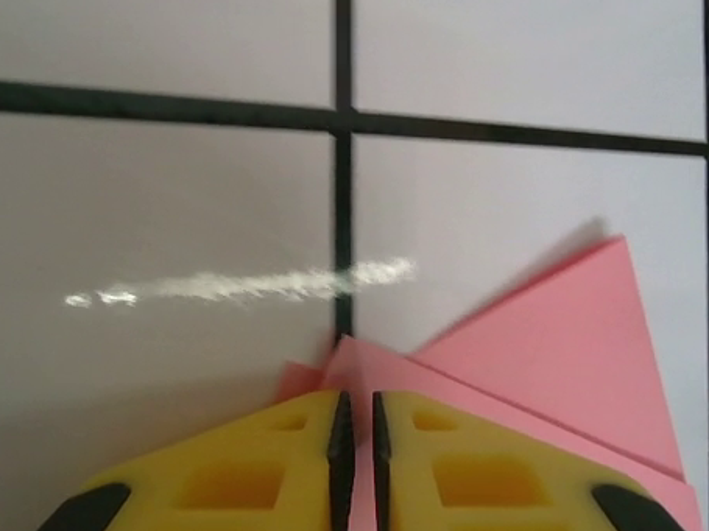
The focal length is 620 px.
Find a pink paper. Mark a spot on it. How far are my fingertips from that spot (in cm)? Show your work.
Where the fingertips would meet: at (360, 418), depth ≈ 9.4 cm
Pink paper: at (560, 349), depth ≈ 12.0 cm
Forward = object depth − fingertip depth = 12.0 − 9.4 = 2.6 cm
Right of the fingertips ≈ 4.0 cm
Down from the fingertips ≈ -0.4 cm
Total distance = √(forward² + right² + down²) = √(2.6² + 4.0² + (-0.4)²) = 4.8 cm
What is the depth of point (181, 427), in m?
0.084
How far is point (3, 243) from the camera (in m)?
0.074
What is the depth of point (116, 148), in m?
0.081
